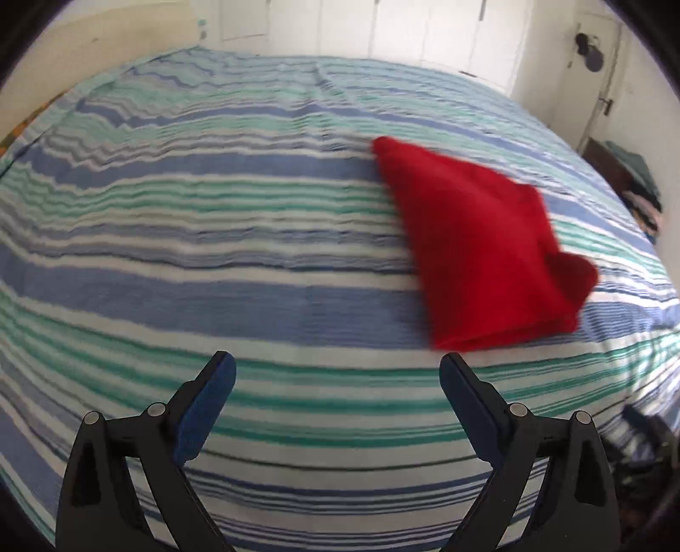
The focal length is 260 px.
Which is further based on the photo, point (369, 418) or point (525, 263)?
point (525, 263)

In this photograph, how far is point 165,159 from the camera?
30.3cm

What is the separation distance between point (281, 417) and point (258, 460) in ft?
0.104

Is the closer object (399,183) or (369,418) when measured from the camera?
(369,418)

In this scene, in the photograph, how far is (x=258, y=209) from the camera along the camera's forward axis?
251 millimetres

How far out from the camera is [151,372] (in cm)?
14.6

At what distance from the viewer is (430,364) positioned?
0.164 metres

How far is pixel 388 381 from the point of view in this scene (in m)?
0.156

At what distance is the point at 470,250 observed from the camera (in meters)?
0.182

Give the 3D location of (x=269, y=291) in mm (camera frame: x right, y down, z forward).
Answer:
(-51, 8, 196)

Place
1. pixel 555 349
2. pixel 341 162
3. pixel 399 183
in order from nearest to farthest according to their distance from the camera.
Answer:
pixel 555 349
pixel 399 183
pixel 341 162

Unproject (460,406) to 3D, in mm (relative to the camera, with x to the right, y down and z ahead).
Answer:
(47, 48, 83)

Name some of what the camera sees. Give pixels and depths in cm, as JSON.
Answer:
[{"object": "bedspread", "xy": [212, 254], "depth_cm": 21.5}, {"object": "red garment", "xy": [480, 251], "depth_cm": 18.2}]

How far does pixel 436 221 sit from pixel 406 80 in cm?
84.1

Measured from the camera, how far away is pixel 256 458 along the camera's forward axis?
0.123 meters

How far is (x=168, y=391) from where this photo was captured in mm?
141

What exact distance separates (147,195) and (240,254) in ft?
0.596

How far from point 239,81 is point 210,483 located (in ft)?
3.009
